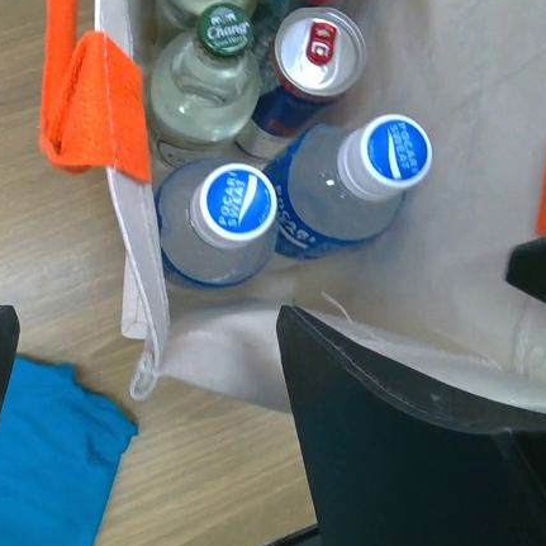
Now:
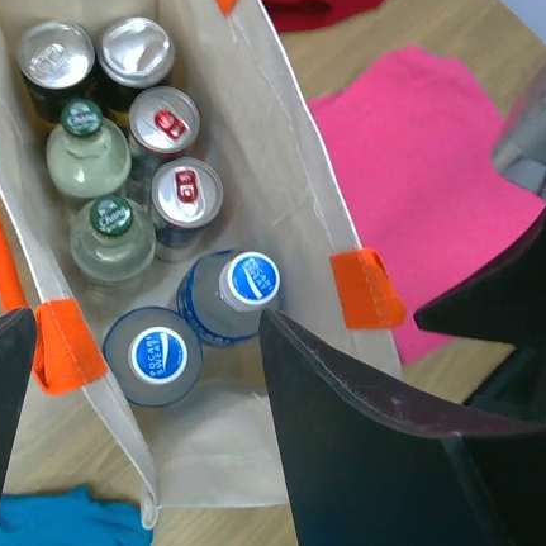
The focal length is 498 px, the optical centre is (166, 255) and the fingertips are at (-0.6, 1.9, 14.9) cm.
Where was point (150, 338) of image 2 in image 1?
[234, 175]
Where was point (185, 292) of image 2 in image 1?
[281, 162]
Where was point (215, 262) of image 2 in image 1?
[335, 134]
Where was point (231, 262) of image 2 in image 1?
[371, 123]
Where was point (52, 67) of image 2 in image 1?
out of view
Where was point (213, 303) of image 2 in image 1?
[315, 184]
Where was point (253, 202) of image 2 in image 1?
[411, 87]
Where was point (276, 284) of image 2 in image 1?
[424, 169]
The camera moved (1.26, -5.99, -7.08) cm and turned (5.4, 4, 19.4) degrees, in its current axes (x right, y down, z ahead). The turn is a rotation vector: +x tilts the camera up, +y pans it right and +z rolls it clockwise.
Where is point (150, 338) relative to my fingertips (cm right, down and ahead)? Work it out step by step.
In image 1: (234, 175)
Lens distortion: small
Corrected for the turn = (234, 175) rotated by (-5.4, -4, -19.4) degrees = (177, 210)
Disparity in y = 210 - 338 = -128 px
Pixels from centre = 210 - 255 = -45 px
Depth = (focal length * move down - pixels from centre * move ahead) / disparity = (498 * (-5.99) - (-45) * (-7.08)) / (-128) = (-2983.02 - 318.6) / (-128) = -3301.62 / (-128) = 25.8 cm
Right of the camera = (x - centre x) * depth / focal length = (150 - 166) * 25.8 / 498 = -0.8 cm
Down from the camera = (y - centre y) * depth / focal length = (338 - 255) * 25.8 / 498 = 4.3 cm
From the fingertips = (right, down, depth) - fingertips = (-0.8, 4.3, 25.8) - (-0.6, 1.9, 14.9) = (-0.2, 2.4, 10.9) cm
Between the fingers? no
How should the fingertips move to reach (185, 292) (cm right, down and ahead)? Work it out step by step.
In image 1: (281, 162)
Lens distortion: small
Corrected for the turn = (281, 162) rotated by (-5.4, -4, -19.4) degrees = (216, 184)
Disparity in y = 184 - 292 = -108 px
Pixels from centre = 184 - 255 = -71 px
Depth = (focal length * move down - pixels from centre * move ahead) / disparity = (498 * (-5.99) - (-71) * (-7.08)) / (-108) = (-2983.02 - 502.68) / (-108) = -3485.7 / (-108) = 32.3 cm
Right of the camera = (x - centre x) * depth / focal length = (185 - 166) * 32.3 / 498 = 1.2 cm
Down from the camera = (y - centre y) * depth / focal length = (292 - 255) * 32.3 / 498 = 2.4 cm
From the fingertips = (right, down, depth) - fingertips = (1.2, 2.4, 32.3) - (-0.6, 1.9, 14.9) = (1.8, 0.5, 17.4) cm
Between the fingers? no
